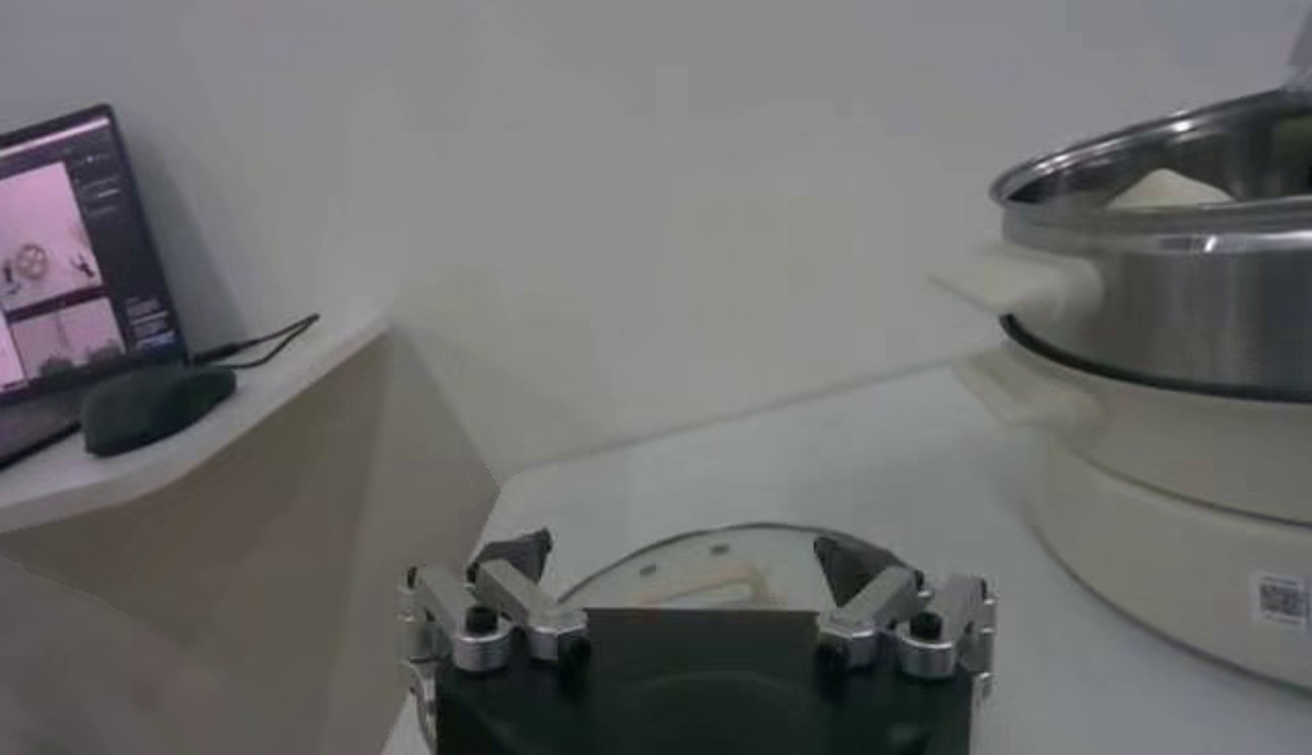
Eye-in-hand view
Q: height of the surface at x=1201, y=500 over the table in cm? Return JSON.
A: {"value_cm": 9.2}
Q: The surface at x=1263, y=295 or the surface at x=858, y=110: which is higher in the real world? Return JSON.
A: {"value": "surface at x=858, y=110"}
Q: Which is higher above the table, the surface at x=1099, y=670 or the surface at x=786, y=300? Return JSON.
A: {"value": "surface at x=786, y=300"}
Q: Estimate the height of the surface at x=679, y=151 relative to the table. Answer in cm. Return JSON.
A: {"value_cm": 26.6}
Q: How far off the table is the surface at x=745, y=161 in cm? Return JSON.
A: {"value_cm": 24.2}
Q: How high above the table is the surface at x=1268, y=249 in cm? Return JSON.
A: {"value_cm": 20.5}
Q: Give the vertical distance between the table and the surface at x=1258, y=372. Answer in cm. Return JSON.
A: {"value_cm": 15.9}
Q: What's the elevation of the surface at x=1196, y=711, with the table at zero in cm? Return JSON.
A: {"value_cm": 0.0}
